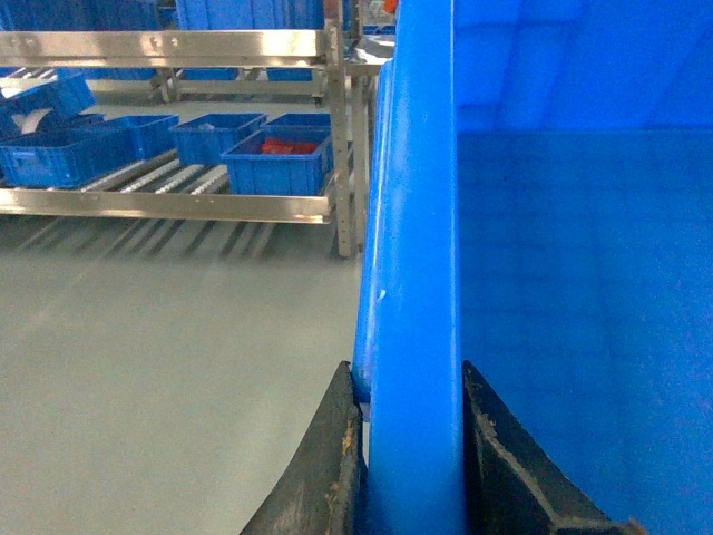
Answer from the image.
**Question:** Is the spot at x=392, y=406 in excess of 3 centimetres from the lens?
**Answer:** Yes.

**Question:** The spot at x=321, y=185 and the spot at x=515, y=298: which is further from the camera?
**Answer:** spot at x=321, y=185

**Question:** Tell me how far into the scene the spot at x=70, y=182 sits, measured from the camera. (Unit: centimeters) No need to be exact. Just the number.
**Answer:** 180

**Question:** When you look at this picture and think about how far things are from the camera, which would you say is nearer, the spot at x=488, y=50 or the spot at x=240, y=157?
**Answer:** spot at x=488, y=50

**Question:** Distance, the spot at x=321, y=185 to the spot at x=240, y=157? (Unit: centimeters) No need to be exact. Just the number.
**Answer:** 30

